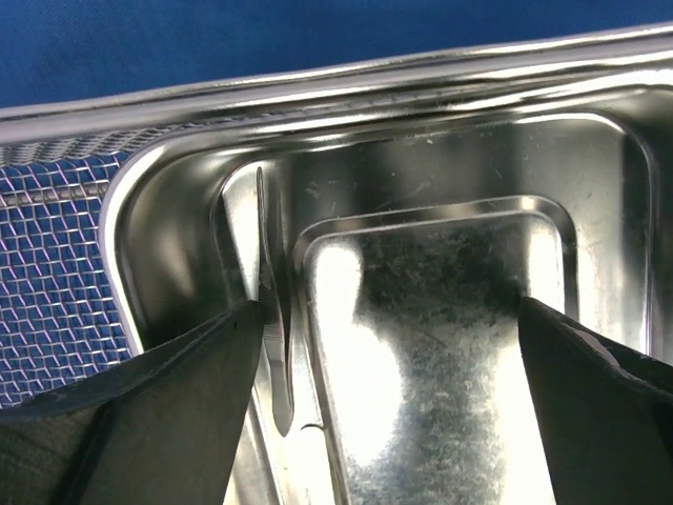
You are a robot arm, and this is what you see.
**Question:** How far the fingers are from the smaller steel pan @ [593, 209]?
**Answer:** ~0.072 meters.

